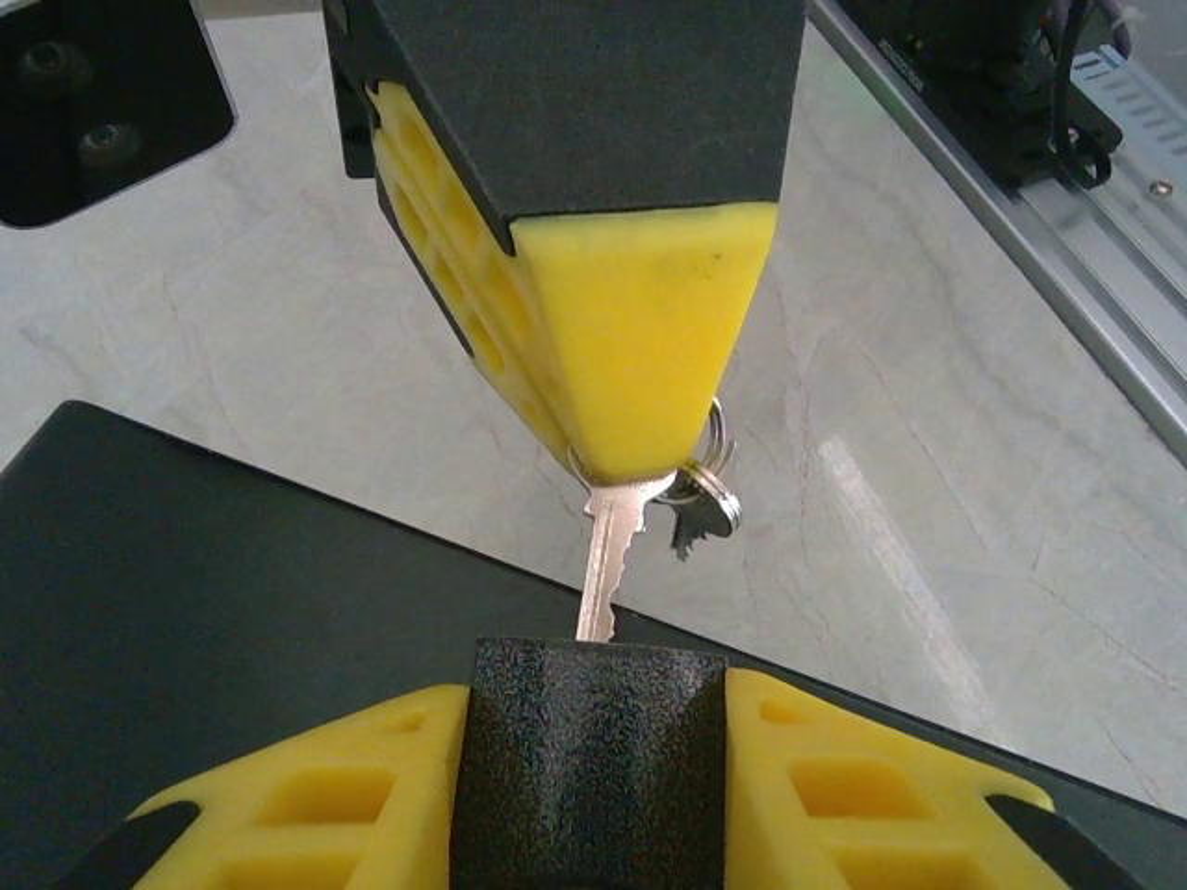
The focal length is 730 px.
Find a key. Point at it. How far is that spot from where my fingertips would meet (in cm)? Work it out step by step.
Where the fingertips would meet: pixel (589, 722), depth: about 9.3 cm
Key: pixel (707, 514), depth: about 11.4 cm
Ahead = object depth - fingertip depth = 11.4 - 9.3 = 2.1 cm
Right of the fingertips: about 1.9 cm
Down from the fingertips: about -2.5 cm
Straight-line distance = sqrt(ahead^2 + right^2 + down^2) = sqrt(2.1^2 + 1.9^2 + (-2.5)^2) = 3.8 cm
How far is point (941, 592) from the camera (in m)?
0.278
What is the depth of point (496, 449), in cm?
31.3
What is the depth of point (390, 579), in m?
0.111
